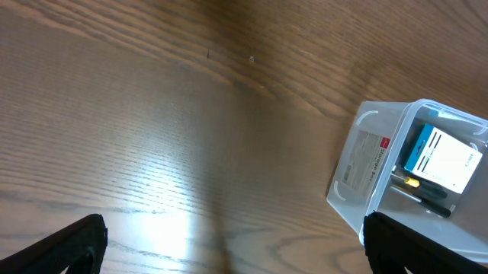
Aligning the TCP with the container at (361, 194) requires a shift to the right.
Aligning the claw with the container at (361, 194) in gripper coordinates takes 143mm right and 125mm down.
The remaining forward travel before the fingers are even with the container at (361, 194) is 172mm.
